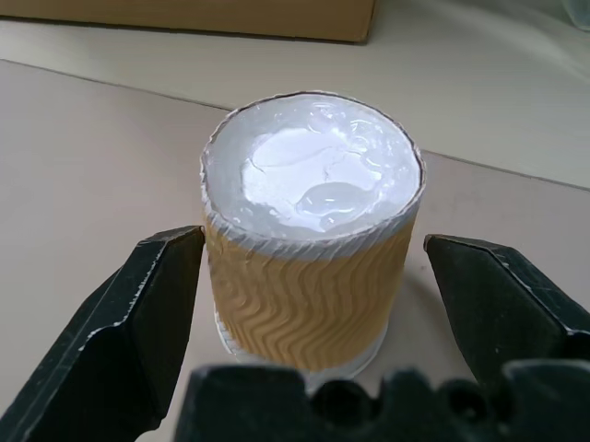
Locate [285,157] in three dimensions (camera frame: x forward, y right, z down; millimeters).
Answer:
(105, -2, -18)

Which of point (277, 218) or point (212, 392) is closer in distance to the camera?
point (212, 392)

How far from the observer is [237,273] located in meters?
0.09

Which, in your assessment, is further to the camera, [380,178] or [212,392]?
[380,178]

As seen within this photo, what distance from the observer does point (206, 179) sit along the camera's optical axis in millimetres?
98

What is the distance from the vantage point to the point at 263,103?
0.376 feet

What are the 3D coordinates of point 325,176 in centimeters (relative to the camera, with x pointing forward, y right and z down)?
(9.0, 0.9, -1.1)

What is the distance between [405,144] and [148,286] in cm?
7.8

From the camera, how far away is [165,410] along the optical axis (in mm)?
67

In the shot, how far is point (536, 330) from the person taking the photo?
6.2cm

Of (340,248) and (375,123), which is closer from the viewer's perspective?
(340,248)

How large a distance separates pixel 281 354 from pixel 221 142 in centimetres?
6.2

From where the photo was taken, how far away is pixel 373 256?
0.273ft

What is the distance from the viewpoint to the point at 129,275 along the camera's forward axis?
0.218 feet

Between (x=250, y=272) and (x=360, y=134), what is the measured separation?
5.5 centimetres

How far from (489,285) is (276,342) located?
0.174ft

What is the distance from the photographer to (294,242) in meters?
0.07

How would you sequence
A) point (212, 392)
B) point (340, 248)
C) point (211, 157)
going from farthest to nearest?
1. point (211, 157)
2. point (340, 248)
3. point (212, 392)

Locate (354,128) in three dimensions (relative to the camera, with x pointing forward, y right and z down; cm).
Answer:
(11.2, 1.9, -2.8)

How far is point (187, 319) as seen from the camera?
8.8 centimetres

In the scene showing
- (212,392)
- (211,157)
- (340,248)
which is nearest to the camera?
(212,392)

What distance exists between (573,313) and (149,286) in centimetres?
7.3

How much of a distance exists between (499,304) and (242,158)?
0.239 ft
